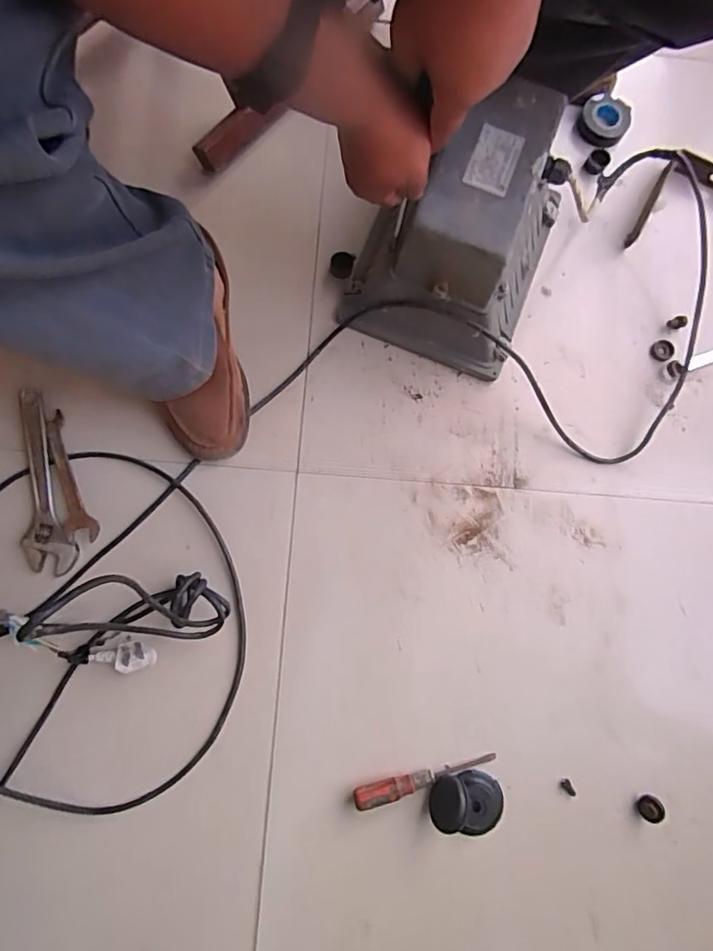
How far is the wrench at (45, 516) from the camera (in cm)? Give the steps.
Edges: (19, 394), (64, 576)
Actual span parallel to the image plane ≈ 19.4 cm
Span in pixels = sqrt((64 - 19)^2 + (576 - 394)^2) = 187 px
Focal length ≈ 540 px
Distance from the camera = focal length * actual span / span in pixels = 540 * 19.4 / 187 = 56.0 cm
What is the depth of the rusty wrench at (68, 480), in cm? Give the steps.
Edges: (47, 414), (90, 543)
Actual span parallel to the image plane ≈ 14.1 cm
Span in pixels = sqrt((90 - 47)^2 + (543 - 414)^2) = 136 px
Distance from the camera = focal length * actual span / span in pixels = 540 * 14.1 / 136 = 56.0 cm
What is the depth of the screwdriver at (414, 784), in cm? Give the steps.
Edges: (352, 801), (496, 757)
Actual span parallel to the image plane ≈ 14.7 cm
Span in pixels = sqrt((496 - 352)^2 + (801 - 757)^2) = 151 px
Distance from the camera = focal length * actual span / span in pixels = 540 * 14.7 / 151 = 52.6 cm
